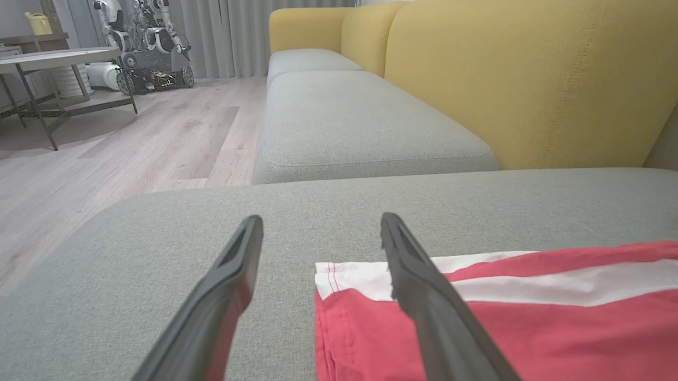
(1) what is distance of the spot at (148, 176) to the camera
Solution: The spot at (148, 176) sits about 49.7in away.
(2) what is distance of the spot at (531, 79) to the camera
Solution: The spot at (531, 79) sits about 25.6in away.
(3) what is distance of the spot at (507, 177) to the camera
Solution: The spot at (507, 177) sits about 19.5in away.
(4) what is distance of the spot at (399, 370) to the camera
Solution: The spot at (399, 370) sits about 7.6in away.
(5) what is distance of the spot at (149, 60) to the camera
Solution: The spot at (149, 60) sits about 108.3in away.
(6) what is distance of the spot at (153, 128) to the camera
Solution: The spot at (153, 128) sits about 71.6in away.
